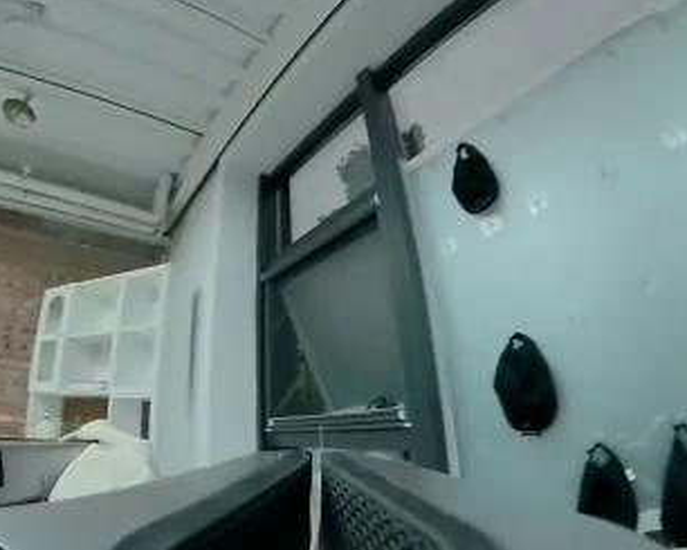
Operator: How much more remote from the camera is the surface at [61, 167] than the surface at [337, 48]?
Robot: 0.65 meters
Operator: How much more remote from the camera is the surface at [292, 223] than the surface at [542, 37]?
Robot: 0.99 meters
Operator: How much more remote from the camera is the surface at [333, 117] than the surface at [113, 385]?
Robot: 0.30 meters
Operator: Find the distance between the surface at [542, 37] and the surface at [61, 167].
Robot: 2.97 meters
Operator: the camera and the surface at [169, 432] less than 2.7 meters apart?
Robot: Yes
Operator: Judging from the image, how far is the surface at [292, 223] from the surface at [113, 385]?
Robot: 1.29 meters
